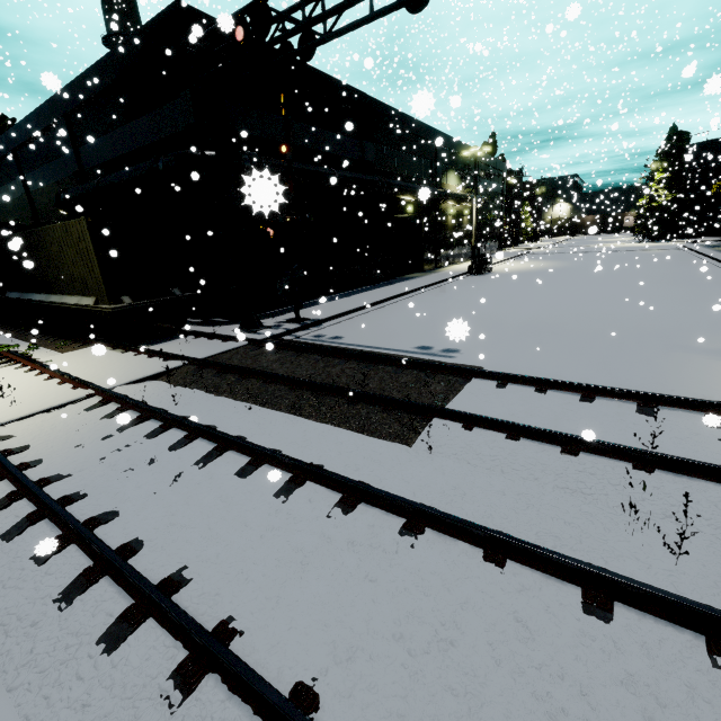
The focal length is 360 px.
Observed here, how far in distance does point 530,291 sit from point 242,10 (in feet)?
53.9

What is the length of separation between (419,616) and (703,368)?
8.77 meters

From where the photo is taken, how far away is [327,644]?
2.82 metres

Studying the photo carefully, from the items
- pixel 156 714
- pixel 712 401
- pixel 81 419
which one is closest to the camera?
pixel 156 714

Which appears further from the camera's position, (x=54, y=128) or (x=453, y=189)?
(x=453, y=189)

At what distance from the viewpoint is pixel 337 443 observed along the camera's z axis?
5688 mm

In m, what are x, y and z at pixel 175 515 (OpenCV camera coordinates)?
(-2.24, 1.87, 4.35)

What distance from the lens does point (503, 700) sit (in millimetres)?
2426

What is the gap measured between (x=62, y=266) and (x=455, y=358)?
45.6 feet

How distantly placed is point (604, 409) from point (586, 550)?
139 inches

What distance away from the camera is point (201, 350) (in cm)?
1112

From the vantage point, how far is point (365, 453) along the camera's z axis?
538cm

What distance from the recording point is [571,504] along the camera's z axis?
13.7ft

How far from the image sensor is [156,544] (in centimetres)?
390

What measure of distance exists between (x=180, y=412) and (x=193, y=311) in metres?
12.0

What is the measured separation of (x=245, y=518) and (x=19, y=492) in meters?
3.28

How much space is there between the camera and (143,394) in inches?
318

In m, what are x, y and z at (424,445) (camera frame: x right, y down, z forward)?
(1.00, 1.34, 5.66)

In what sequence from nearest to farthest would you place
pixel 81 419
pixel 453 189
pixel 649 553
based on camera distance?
pixel 649 553 → pixel 81 419 → pixel 453 189

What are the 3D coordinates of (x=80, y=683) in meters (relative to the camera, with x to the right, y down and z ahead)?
(-2.14, 2.47, 2.76)

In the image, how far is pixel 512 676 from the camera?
2.56 metres

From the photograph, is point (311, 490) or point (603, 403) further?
point (603, 403)

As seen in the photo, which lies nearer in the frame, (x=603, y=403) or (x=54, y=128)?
(x=603, y=403)
